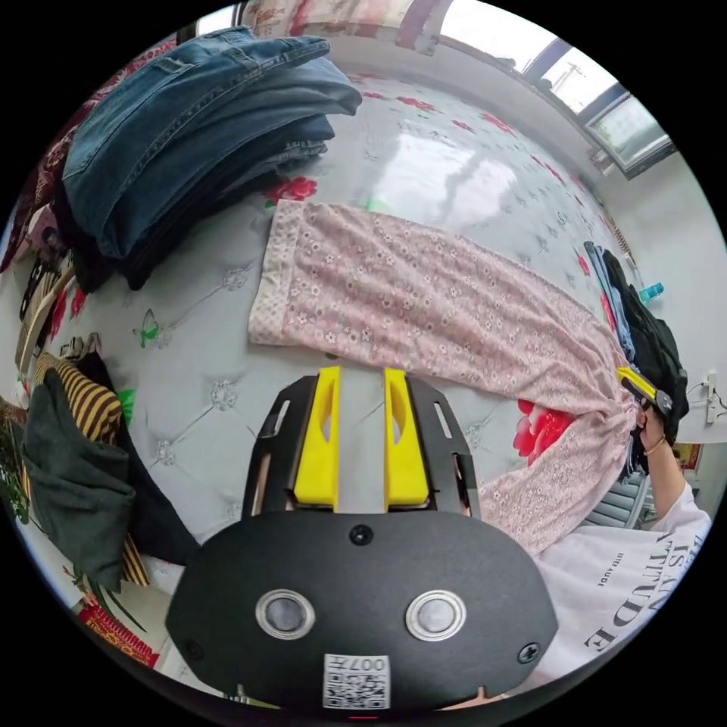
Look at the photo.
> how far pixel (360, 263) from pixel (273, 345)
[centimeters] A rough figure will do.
Roughly 14 cm
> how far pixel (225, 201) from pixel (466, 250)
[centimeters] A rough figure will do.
Roughly 36 cm
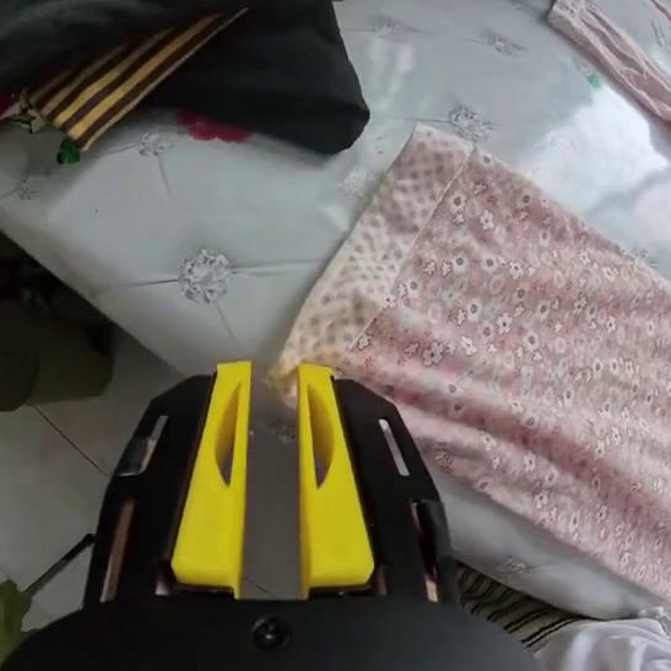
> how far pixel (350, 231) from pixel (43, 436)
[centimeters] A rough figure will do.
Roughly 136 cm
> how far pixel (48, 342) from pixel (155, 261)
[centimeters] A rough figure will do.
Roughly 72 cm
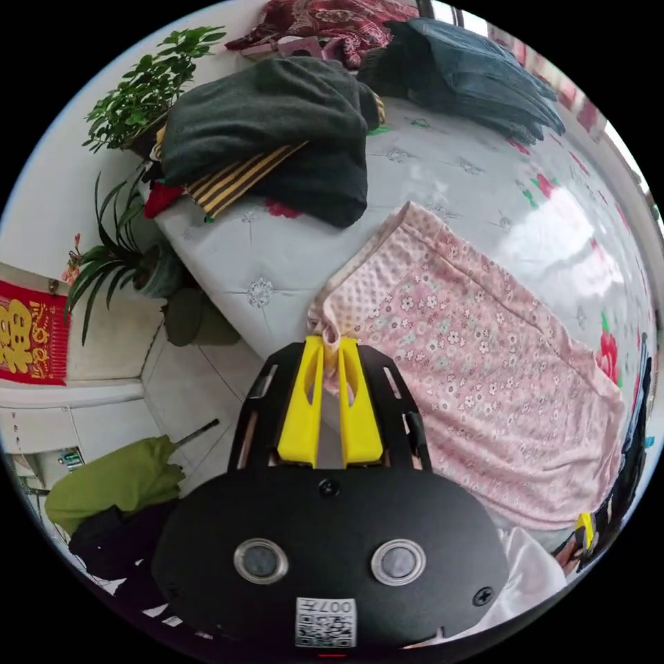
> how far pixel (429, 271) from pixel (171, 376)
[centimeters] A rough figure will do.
Roughly 173 cm
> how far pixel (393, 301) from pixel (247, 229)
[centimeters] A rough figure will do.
Roughly 20 cm
